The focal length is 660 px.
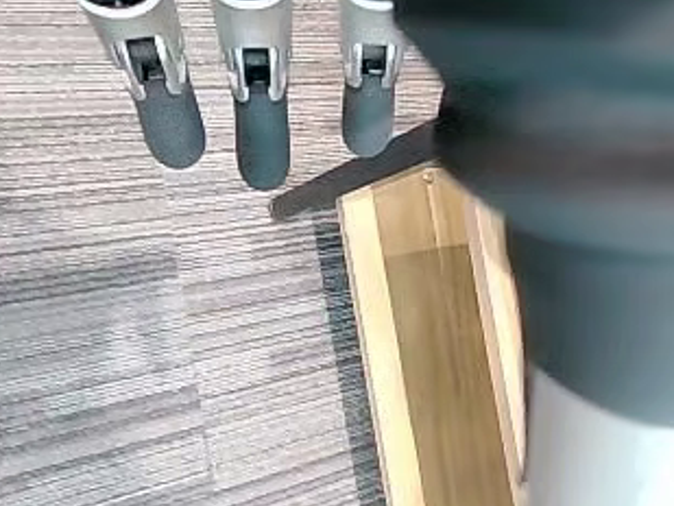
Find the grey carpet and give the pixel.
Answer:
(27,18)

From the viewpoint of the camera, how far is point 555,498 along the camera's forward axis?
0.222 feet

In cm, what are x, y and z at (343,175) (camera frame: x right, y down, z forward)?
(0.5, -5.6, 46.9)

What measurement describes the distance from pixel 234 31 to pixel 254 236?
0.462 metres

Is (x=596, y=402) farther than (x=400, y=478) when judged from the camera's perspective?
No

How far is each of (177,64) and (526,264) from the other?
10.9 centimetres

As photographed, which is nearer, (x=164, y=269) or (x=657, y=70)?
(x=657, y=70)

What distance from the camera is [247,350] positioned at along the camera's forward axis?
1.911 feet

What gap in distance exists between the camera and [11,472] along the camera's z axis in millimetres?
489

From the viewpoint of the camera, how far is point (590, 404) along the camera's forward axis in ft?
0.207

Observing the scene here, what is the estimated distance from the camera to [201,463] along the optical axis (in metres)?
0.556

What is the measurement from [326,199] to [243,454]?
0.795 feet

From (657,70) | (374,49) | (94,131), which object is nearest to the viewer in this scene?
(657,70)

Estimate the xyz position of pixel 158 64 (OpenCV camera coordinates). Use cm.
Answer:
(-3.9, -4.2, 14.3)

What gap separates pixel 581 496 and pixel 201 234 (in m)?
0.526

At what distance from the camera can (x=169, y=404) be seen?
0.548 metres

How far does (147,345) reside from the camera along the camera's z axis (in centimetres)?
54.2

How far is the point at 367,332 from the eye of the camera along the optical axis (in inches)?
21.00
